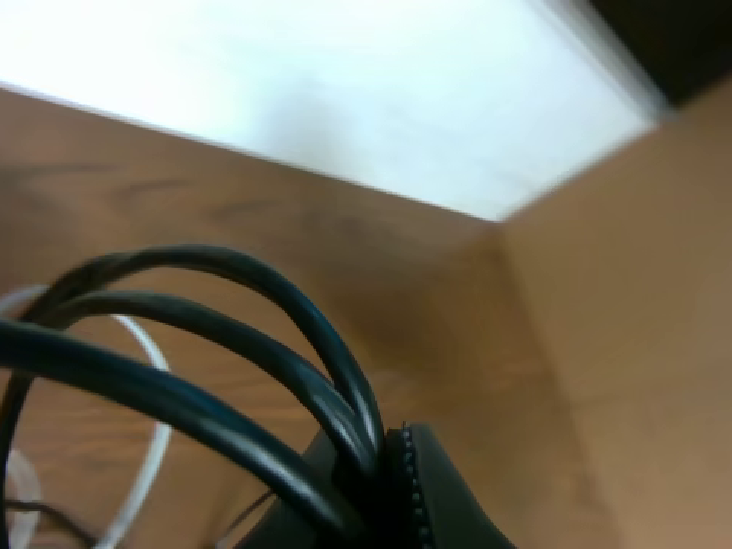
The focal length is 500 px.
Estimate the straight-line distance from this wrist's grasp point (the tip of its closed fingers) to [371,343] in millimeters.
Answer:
554

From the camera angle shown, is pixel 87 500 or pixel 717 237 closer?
pixel 87 500

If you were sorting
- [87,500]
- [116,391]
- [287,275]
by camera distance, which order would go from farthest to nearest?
[287,275] > [87,500] > [116,391]

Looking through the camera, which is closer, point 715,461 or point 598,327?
point 715,461

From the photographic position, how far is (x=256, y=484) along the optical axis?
0.456m

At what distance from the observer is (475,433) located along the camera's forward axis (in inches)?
28.06

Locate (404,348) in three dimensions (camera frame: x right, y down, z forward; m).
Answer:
(0.054, 0.103, 0.689)

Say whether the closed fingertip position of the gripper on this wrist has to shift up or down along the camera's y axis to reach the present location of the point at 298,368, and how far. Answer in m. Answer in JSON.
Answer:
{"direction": "up", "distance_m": 0.018}

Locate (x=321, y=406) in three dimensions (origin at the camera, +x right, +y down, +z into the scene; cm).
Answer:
(-0.7, 2.1, 8.0)

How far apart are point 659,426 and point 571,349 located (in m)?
0.197

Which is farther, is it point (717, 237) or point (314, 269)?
point (717, 237)

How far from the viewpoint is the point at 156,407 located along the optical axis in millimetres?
65

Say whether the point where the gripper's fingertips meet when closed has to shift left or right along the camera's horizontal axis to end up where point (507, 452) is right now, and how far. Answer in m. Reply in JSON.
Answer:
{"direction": "right", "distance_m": 0.213}

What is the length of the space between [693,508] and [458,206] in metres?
0.652

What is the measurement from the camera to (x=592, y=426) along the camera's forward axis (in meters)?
0.917

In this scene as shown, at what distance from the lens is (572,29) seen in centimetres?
60.1

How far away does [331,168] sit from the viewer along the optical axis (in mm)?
727

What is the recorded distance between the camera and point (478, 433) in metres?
0.718

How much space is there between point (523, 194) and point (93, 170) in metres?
0.780

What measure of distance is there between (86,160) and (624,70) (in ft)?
2.349

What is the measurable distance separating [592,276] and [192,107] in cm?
76.0

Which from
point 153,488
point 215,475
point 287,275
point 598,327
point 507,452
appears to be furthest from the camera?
point 598,327

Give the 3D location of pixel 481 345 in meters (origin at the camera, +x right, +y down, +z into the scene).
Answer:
(0.194, 0.119, 0.831)

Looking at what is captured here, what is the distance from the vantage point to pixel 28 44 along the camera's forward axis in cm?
43.1

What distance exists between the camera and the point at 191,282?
501 mm

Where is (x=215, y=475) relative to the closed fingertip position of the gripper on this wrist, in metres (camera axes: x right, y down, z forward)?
(-0.133, 0.142, 0.339)

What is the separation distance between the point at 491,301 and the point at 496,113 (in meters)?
0.357
